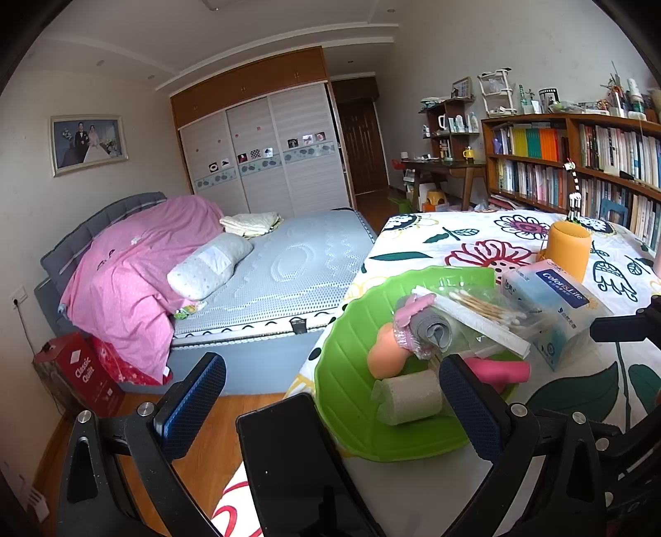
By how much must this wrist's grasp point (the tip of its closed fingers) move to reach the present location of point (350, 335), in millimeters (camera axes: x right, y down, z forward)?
(18, 18, 109)

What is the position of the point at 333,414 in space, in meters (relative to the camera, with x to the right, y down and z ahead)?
(0.002, 0.095, 0.164)

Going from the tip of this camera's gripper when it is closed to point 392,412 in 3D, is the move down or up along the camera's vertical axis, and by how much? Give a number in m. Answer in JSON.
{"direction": "down", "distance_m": 0.058}

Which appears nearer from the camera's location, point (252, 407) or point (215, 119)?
point (252, 407)

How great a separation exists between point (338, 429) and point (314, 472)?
4.3 cm

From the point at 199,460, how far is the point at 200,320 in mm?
639

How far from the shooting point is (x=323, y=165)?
3259mm

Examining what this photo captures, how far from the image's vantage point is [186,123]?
2.774 meters

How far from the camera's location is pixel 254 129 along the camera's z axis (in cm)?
297.6

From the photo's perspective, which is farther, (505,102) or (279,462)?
(505,102)

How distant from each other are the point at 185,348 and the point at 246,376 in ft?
0.998

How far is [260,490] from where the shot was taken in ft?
0.443

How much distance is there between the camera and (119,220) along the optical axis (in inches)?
62.52

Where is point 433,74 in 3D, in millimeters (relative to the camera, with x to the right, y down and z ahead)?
(1098, -2221, 1909)

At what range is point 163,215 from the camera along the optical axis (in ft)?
5.269

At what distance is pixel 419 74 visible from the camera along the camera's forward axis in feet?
7.178

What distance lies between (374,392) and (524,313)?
0.497ft

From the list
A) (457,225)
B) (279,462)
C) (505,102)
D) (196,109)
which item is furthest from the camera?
(196,109)

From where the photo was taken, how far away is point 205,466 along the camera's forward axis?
73.7 centimetres

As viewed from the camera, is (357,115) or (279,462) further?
(357,115)

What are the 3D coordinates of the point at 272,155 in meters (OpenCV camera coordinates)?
(-0.814, -1.724, 3.172)

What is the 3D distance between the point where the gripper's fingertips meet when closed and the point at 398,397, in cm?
7.2

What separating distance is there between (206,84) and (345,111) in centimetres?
292.0

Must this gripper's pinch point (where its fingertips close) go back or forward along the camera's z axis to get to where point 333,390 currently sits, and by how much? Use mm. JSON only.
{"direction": "forward", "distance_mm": 56}

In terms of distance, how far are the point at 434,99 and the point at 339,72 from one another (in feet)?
8.934

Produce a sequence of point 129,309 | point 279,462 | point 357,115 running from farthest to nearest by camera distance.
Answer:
point 357,115 → point 129,309 → point 279,462

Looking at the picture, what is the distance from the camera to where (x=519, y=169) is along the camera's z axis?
1.176 meters
